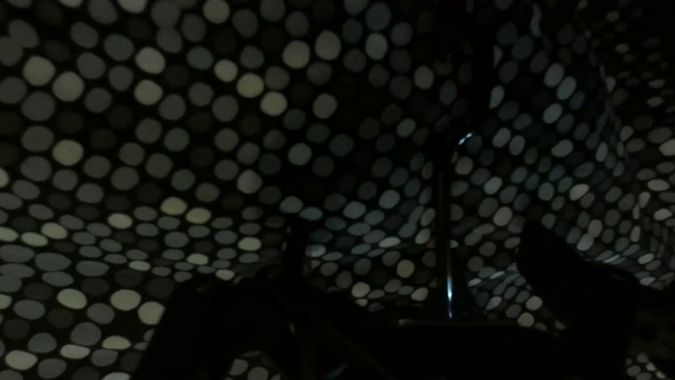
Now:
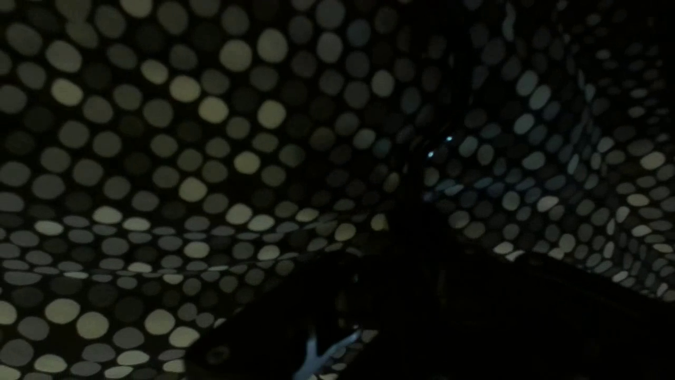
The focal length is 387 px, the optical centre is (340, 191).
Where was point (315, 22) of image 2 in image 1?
[363, 24]
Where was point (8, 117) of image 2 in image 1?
[96, 116]
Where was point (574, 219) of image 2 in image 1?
[603, 205]
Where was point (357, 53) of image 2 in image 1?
[400, 50]
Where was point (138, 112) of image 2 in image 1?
[207, 109]
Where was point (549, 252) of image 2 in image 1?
[581, 238]
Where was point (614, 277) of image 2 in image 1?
[639, 259]
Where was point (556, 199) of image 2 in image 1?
[586, 187]
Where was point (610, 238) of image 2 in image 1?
[636, 223]
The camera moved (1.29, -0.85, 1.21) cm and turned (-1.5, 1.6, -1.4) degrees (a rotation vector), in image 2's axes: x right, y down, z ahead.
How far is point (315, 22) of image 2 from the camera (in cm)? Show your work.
In image 1: (363, 24)
Lens distortion: small
With the camera's turn undone = (363, 24) rotated by (1.5, -1.6, 1.4) degrees = (357, 13)
Disparity in x = 357 - 315 = 42 px
Pixels from centre = 357 - 340 = 17 px
Depth = (focal length * move right - pixels from centre * move ahead) / disparity = (387 * 1.29 - 17 * 1.21) / 42 = (499.23 - 20.57) / 42 = 478.66 / 42 = 11.4 cm
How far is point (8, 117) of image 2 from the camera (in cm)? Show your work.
In image 1: (96, 116)
Lens distortion: small
With the camera's turn undone = (96, 116) rotated by (1.5, -1.6, 1.4) degrees = (81, 98)
Disparity in x = 81 - 8 = 73 px
Pixels from centre = 81 - 340 = -259 px
Depth = (focal length * move right - pixels from centre * move ahead) / disparity = (387 * 1.29 - (-259) * 1.21) / 73 = (499.23 - (-313.39)) / 73 = 812.62 / 73 = 11.1 cm
